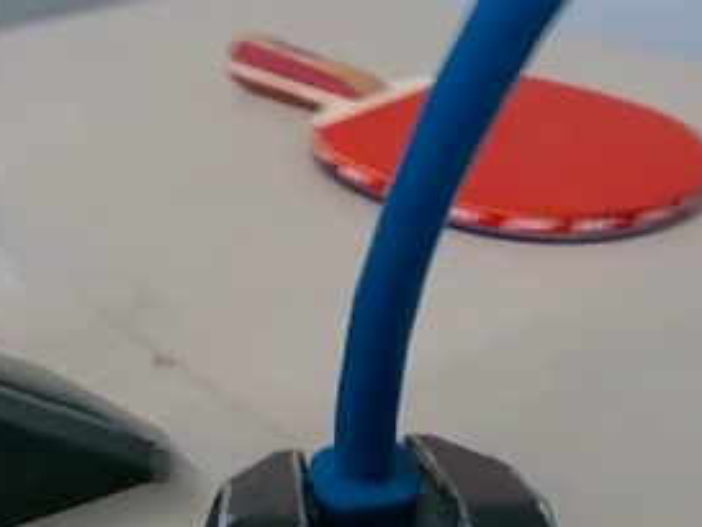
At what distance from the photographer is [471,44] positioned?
7.3 centimetres

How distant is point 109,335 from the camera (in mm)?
287

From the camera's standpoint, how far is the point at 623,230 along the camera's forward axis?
0.36m

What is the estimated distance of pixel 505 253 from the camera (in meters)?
0.34

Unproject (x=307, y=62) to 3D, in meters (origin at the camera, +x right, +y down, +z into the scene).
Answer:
(-0.022, -0.095, 0.495)

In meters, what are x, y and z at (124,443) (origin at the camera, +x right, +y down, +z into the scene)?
(-0.026, 0.020, 0.113)

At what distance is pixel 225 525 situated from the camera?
77mm

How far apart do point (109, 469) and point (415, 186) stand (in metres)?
0.06

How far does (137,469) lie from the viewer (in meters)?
0.11

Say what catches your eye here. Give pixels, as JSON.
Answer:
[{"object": "blue cable", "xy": [441, 140]}]

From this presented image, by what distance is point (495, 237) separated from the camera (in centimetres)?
35.3

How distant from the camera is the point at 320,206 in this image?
377 mm
